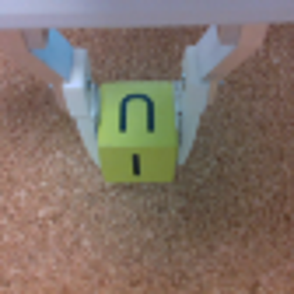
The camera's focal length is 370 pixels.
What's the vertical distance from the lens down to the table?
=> about 20.0 cm
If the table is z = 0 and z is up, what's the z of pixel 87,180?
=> about 0.0 cm
